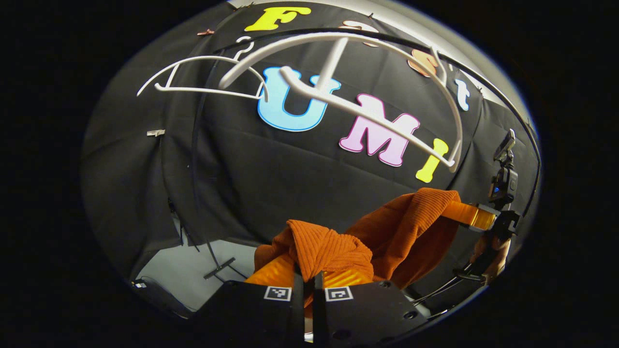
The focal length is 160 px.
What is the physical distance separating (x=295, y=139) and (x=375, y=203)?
538 millimetres

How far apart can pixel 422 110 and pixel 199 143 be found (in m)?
1.131

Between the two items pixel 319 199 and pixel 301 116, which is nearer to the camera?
pixel 301 116

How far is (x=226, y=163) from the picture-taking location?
668 millimetres

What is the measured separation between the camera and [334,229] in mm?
812

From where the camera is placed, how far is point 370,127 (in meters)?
0.603

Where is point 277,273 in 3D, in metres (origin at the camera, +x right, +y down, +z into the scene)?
(-0.020, 0.071, 0.079)

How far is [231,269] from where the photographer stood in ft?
2.682

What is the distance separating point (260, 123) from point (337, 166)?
0.399 metres

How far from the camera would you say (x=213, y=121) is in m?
0.576

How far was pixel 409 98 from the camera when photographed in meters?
0.532

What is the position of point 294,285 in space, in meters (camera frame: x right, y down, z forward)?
(-0.009, 0.072, 0.068)

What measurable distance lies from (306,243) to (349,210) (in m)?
0.717

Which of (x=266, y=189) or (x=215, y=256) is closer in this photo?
(x=266, y=189)

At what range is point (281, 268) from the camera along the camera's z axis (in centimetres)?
8.6

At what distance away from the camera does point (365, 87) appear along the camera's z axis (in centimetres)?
52.9

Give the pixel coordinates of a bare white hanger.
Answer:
(367, 116)

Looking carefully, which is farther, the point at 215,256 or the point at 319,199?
the point at 215,256

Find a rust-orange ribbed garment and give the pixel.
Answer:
(387, 231)
